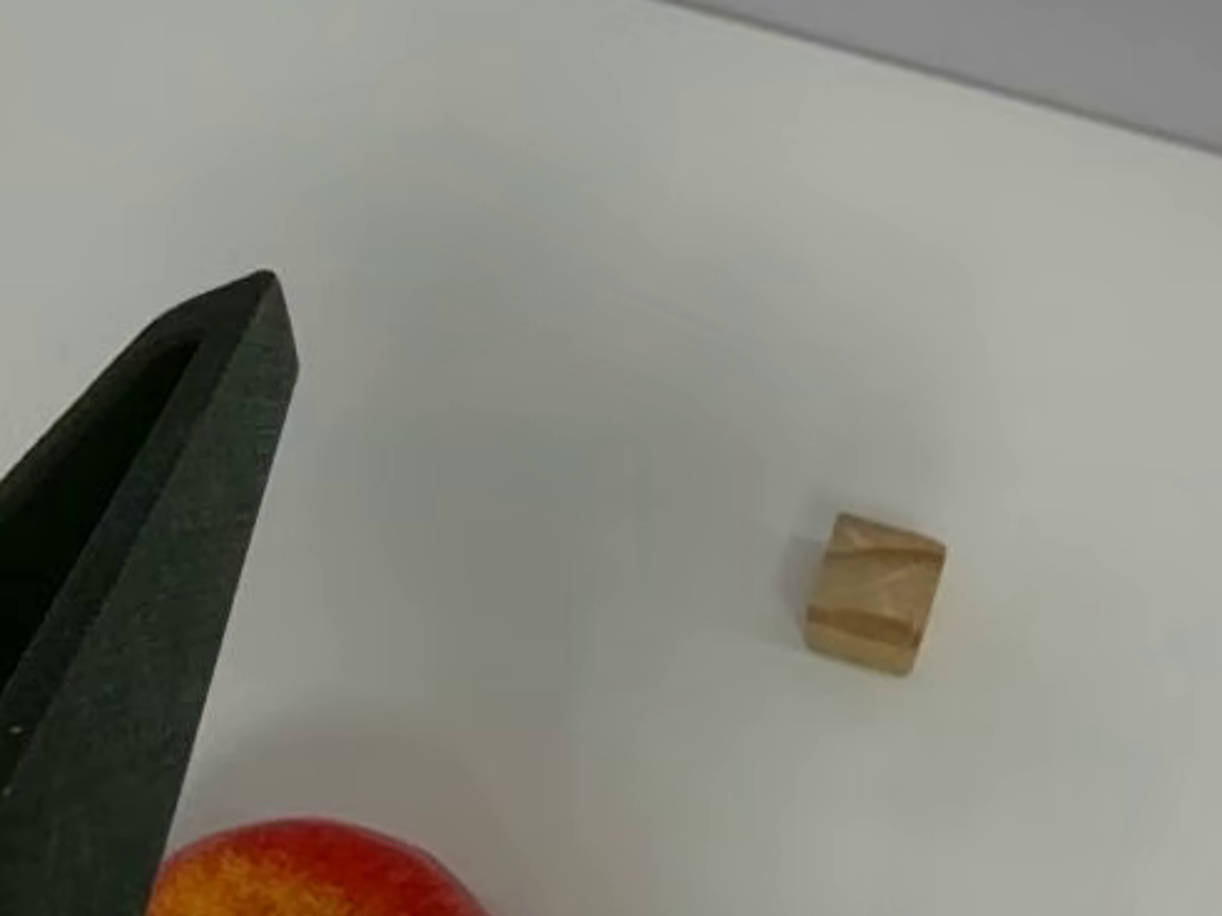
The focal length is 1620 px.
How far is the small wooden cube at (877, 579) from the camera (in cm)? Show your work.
Real span ≈ 3.1 cm
Opposite edges: (852, 664), (893, 528)
Span in the image = √((893 - 852)² + (664 - 528)²) = 142 px
Depth = focal length × real span / span in the image = 1620 × 3.1 / 142 = 35.4 cm
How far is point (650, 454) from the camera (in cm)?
38.9
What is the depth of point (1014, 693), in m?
0.365
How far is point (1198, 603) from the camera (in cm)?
37.2
